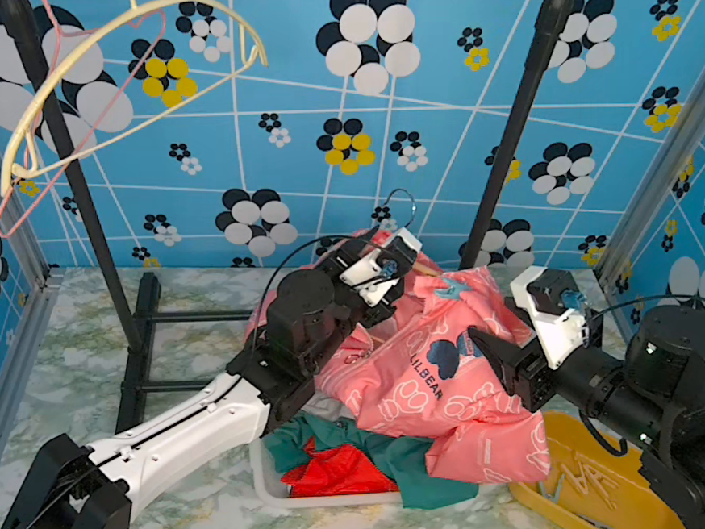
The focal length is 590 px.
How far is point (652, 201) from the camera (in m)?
1.087
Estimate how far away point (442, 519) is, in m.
0.900
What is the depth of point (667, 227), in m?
1.077
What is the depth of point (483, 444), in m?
0.654
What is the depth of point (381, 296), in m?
0.666
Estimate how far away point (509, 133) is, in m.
0.749
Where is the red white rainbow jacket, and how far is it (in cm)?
(339, 471), 84.3 cm
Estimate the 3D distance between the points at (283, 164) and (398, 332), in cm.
47.0
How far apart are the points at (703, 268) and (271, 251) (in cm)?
77.0
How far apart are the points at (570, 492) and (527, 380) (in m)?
0.475
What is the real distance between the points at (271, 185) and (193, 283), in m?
0.263
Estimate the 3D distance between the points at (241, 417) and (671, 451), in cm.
35.8
